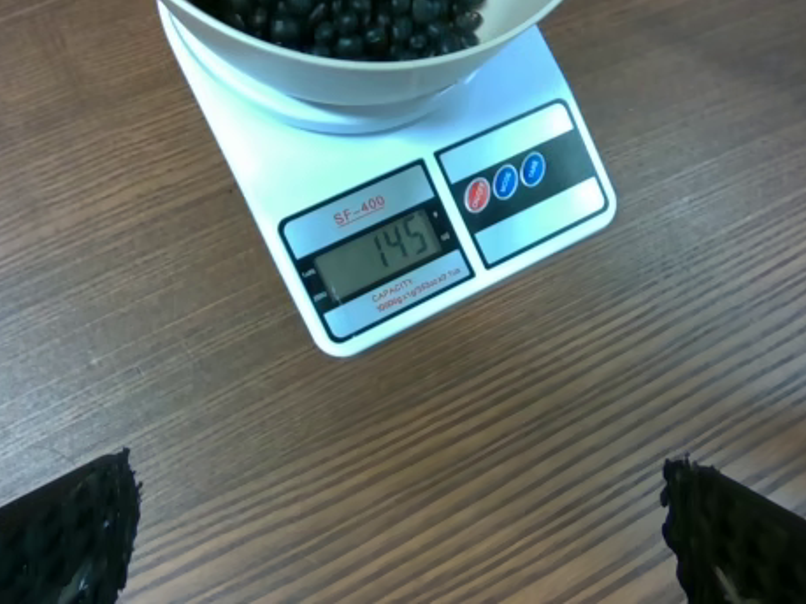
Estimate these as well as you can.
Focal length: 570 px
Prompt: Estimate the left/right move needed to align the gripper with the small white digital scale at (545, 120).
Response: That's 0.059 meters right.

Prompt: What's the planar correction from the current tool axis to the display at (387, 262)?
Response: Move 0.011 meters left and 0.024 meters down.

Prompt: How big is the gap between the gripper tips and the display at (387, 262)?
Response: Roughly 0.153 meters.

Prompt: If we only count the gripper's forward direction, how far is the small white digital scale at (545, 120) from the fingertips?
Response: Close to 0.192 meters.

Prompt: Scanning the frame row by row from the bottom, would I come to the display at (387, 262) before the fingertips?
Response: No.

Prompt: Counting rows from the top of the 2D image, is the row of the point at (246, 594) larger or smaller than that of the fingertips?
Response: The row number is larger for the point at (246, 594).

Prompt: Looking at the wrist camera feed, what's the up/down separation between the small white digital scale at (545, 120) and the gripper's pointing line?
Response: Estimate: 0.028 meters up.

